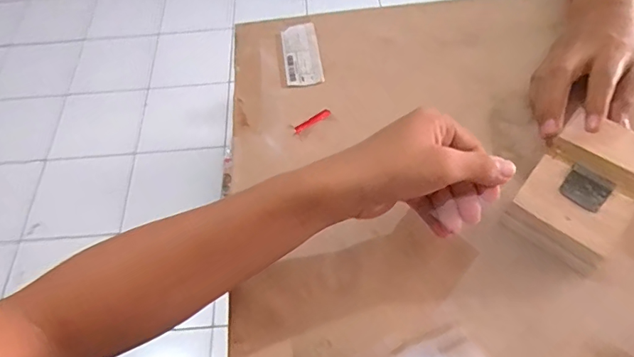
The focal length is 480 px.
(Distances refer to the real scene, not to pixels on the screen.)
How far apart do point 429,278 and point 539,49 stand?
29.5cm

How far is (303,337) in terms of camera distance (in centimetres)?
36.8

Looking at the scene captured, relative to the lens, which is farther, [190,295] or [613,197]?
[613,197]

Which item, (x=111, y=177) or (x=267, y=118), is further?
(x=111, y=177)

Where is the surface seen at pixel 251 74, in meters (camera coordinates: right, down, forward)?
(-0.073, -0.117, 0.545)

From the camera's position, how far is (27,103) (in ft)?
7.14

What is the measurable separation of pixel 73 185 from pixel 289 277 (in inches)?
69.48

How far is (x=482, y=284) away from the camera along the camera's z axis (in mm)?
371

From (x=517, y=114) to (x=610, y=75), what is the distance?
0.09 meters

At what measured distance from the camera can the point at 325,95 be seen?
0.51 m

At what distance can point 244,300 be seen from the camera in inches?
15.21

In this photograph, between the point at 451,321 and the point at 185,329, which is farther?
the point at 185,329

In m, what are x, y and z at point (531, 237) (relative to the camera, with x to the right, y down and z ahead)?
(0.167, 0.046, 0.376)

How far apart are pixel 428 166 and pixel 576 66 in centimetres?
20.8

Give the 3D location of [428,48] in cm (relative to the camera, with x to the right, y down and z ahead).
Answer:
(11.9, -13.9, 51.6)

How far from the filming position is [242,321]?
0.38 metres

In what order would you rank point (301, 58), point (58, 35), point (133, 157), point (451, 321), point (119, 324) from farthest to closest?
point (58, 35) → point (133, 157) → point (301, 58) → point (451, 321) → point (119, 324)

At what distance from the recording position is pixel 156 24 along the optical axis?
8.521ft

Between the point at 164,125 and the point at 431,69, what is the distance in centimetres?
159.5

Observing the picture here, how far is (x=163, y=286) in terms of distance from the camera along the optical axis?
0.33 meters

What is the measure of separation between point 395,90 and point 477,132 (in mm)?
93

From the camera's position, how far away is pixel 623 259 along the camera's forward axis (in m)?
0.39

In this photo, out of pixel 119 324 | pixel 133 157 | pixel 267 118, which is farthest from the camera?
pixel 133 157
